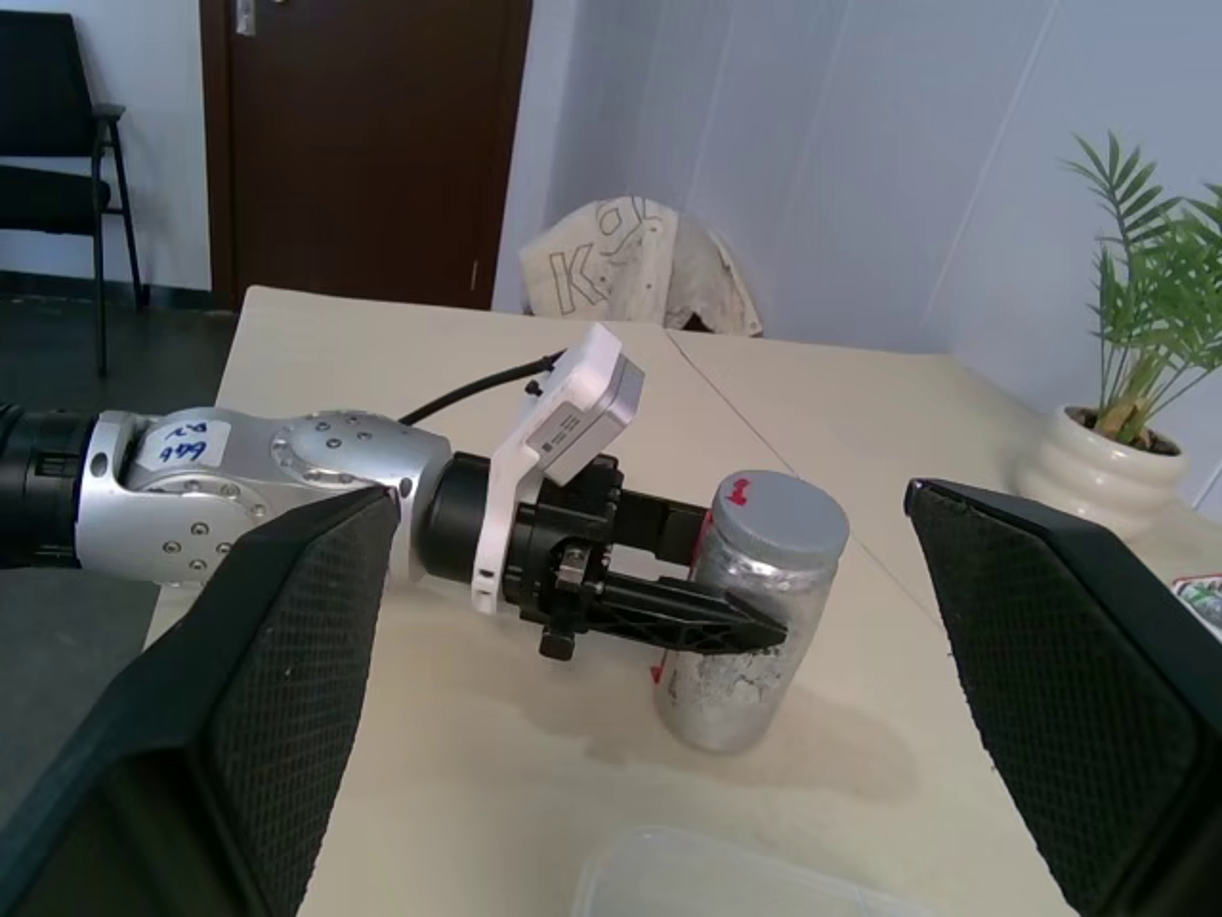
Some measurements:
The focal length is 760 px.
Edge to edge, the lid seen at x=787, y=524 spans 4.7 cm.
